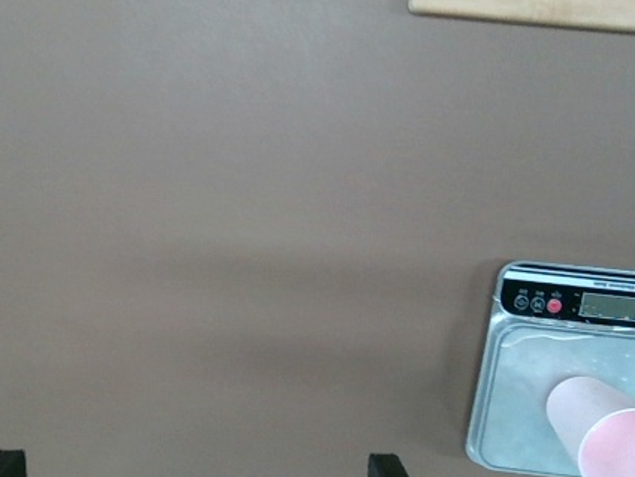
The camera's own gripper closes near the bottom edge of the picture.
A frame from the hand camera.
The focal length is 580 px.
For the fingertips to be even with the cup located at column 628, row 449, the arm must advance 25.6 cm.
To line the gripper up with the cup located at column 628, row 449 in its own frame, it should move 30.3 cm right and 11.1 cm down.
